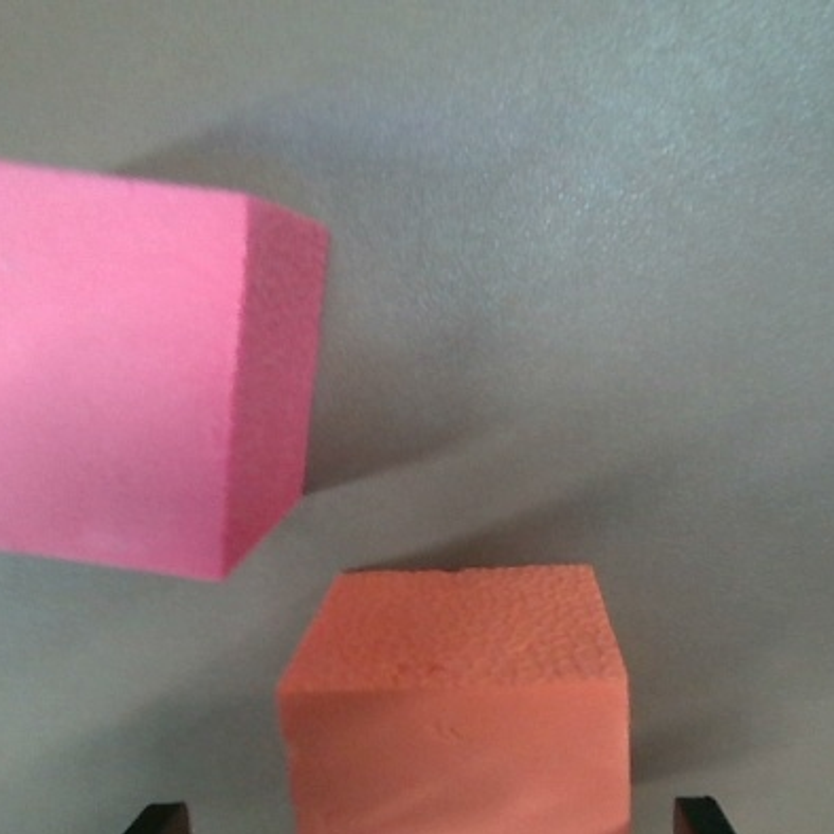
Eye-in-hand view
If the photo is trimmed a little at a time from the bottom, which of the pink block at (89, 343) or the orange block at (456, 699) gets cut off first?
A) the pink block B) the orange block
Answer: B)
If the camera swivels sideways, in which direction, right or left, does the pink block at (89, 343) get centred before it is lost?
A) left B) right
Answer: A)
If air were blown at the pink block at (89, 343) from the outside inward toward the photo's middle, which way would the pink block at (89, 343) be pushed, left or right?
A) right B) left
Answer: A)
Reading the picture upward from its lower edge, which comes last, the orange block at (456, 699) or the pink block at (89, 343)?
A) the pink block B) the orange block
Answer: A)
